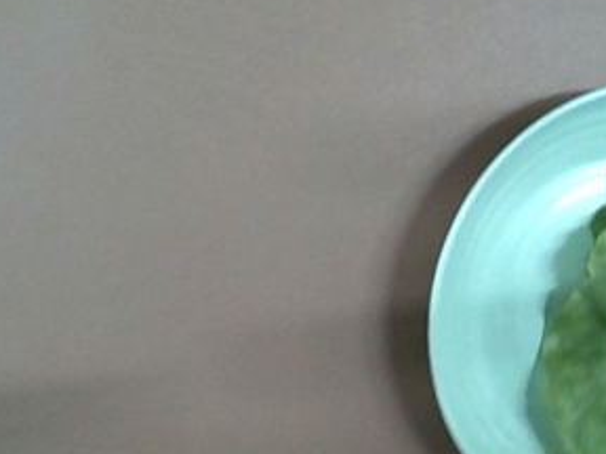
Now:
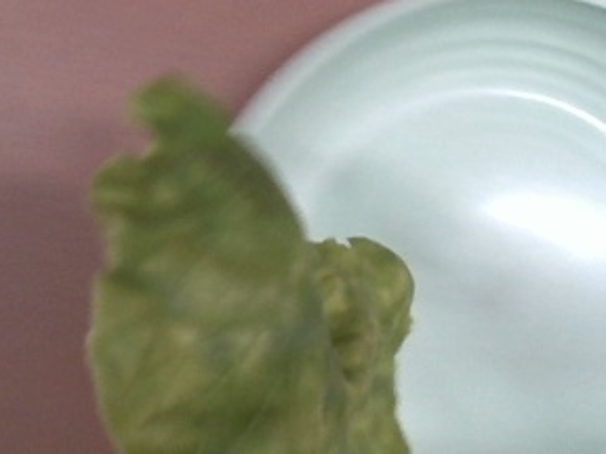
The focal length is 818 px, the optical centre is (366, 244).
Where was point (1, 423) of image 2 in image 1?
[287, 417]
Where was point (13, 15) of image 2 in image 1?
[226, 116]
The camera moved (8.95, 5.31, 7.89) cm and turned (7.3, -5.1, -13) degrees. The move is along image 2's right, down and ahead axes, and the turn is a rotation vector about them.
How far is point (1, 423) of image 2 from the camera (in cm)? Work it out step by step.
Same point in image 1: (287, 417)
Lens distortion: small
Without the rotation = (287, 417) rotated by (-7.3, 5.1, 13) degrees = (308, 512)
Disparity in x = 308 - 1 = 307 px
Pixels from centre = 308 - 366 = -58 px
Depth = (focal length · move right - pixels from centre · move ahead) / disparity = (818 · 8.95 - (-58) · 7.89) / 307 = (7321.1 - (-457.62)) / 307 = 7778.72 / 307 = 25.3 cm
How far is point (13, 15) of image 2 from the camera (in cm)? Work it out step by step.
Same point in image 1: (226, 116)
Lens distortion: small
Without the rotation = (226, 116) rotated by (-7.3, 5.1, 13) degrees = (321, 202)
Disparity in x = 321 - 13 = 308 px
Pixels from centre = 321 - 366 = -45 px
Depth = (focal length · move right - pixels from centre · move ahead) / disparity = (818 · 8.95 - (-45) · 7.89) / 308 = (7321.1 - (-355.05)) / 308 = 7676.15 / 308 = 24.9 cm
